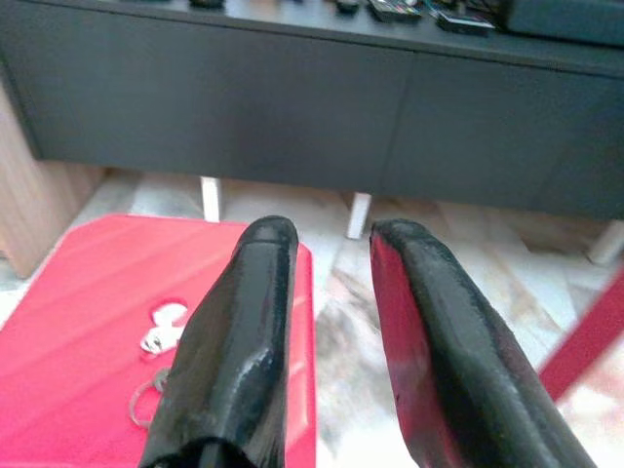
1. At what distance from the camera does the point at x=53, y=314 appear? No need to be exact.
~0.34m
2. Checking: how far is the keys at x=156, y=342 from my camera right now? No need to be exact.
~0.33m
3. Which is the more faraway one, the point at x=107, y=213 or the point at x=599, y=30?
the point at x=107, y=213
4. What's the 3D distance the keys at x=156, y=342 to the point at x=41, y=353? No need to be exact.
~0.09m
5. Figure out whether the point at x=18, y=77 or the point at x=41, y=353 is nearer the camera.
the point at x=41, y=353
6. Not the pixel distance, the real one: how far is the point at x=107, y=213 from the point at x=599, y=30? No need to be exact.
~1.26m
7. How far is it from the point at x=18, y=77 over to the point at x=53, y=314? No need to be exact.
~0.66m
